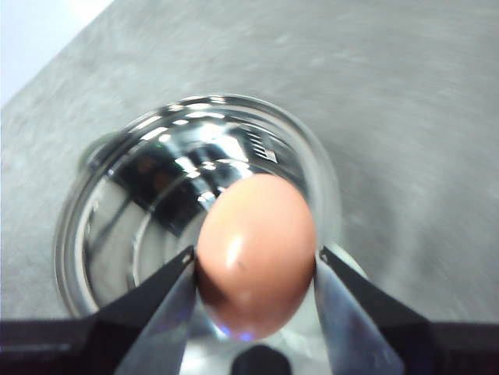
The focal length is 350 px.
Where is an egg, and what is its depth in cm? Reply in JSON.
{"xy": [255, 254], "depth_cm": 10.6}
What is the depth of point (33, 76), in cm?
70.1
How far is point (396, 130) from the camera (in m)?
0.430
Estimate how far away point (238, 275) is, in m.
0.104
